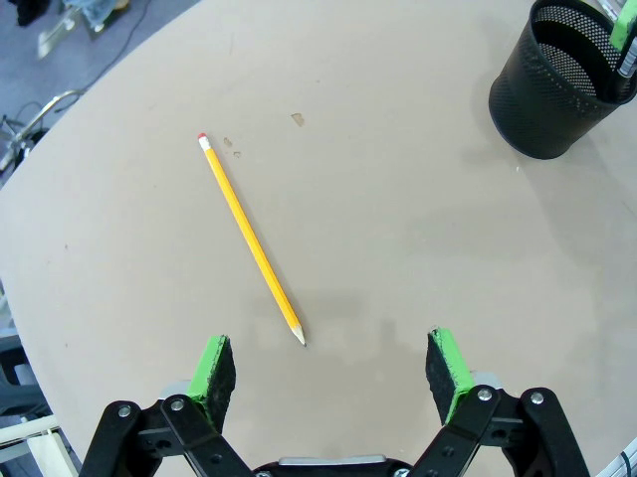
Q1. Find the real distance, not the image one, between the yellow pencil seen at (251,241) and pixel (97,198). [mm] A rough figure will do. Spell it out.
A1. One hundred sixty-five millimetres.

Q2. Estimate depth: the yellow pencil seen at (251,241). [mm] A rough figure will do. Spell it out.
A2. Two hundred fifty-five millimetres.

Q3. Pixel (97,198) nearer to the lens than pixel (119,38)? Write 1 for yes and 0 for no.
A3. 1

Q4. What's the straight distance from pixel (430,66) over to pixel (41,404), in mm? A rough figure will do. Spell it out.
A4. One thousand six hundred seventy-three millimetres.

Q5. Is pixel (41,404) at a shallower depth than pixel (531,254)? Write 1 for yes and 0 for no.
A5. 0

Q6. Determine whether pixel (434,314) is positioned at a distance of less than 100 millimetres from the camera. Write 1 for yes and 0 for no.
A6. 0

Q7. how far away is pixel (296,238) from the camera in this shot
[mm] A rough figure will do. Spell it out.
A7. Two hundred fifty-seven millimetres.

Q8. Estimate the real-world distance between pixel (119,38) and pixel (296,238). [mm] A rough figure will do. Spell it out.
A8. One thousand nine hundred sixty-eight millimetres.

